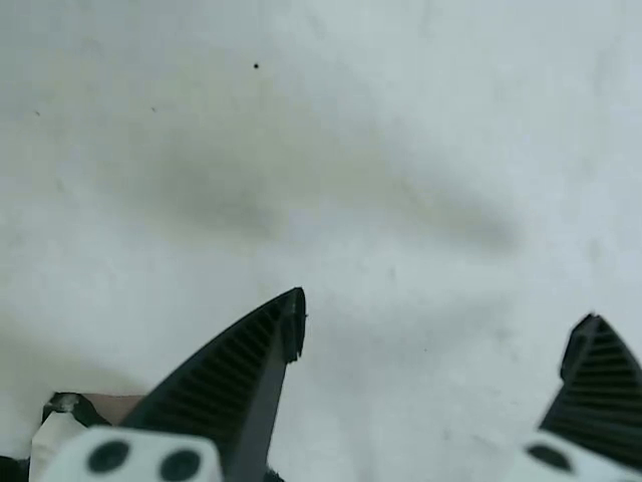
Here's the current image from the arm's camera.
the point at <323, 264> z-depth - 5.7 inches.
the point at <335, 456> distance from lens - 7.8 inches.
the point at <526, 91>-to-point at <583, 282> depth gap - 1.0 inches.
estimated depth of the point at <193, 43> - 4.6 inches.
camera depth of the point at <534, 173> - 4.8 inches.
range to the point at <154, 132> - 5.1 inches.
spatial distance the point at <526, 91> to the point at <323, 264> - 3.0 inches.
